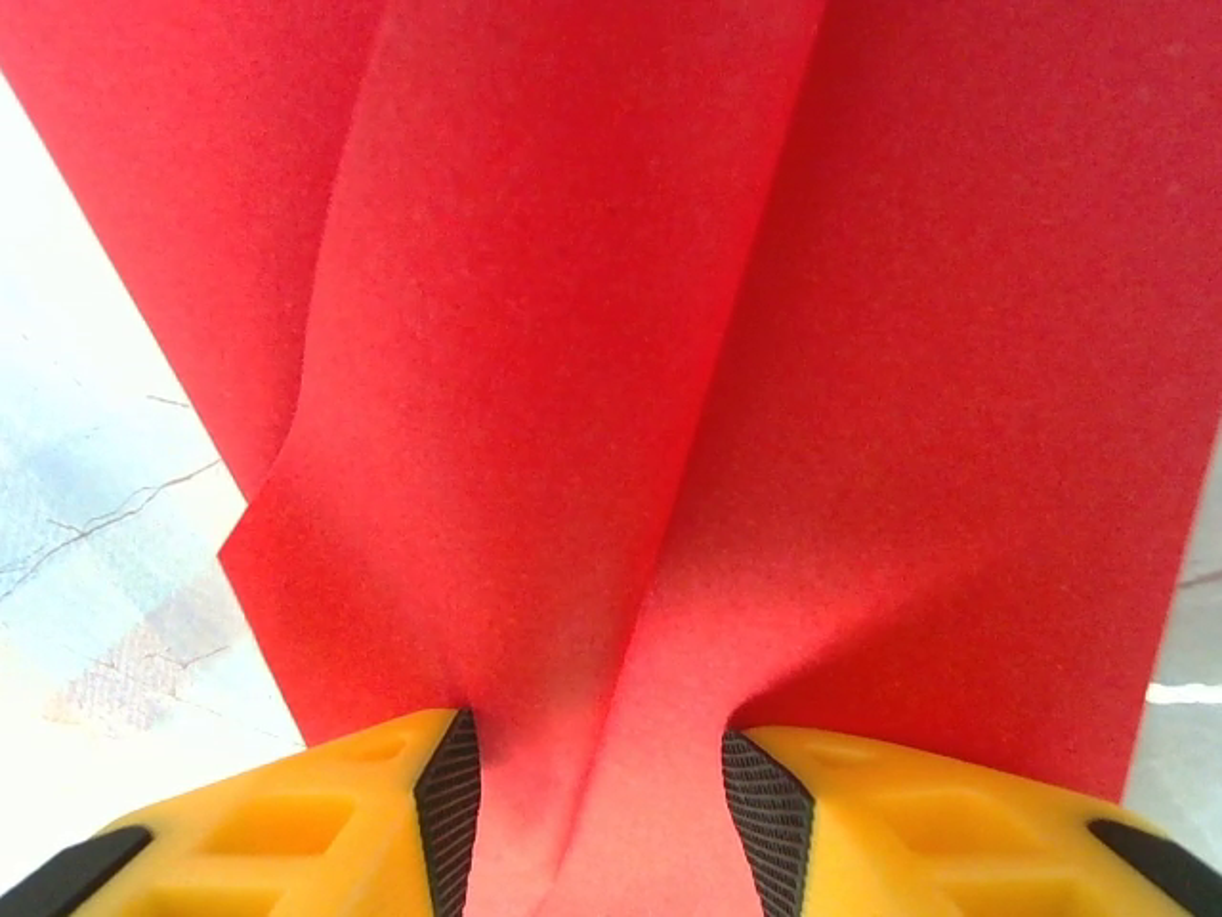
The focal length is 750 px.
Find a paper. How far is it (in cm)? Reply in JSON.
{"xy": [631, 344], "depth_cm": 6.1}
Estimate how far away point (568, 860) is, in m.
0.114
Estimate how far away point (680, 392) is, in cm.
6.3
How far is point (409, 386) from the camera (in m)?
0.069
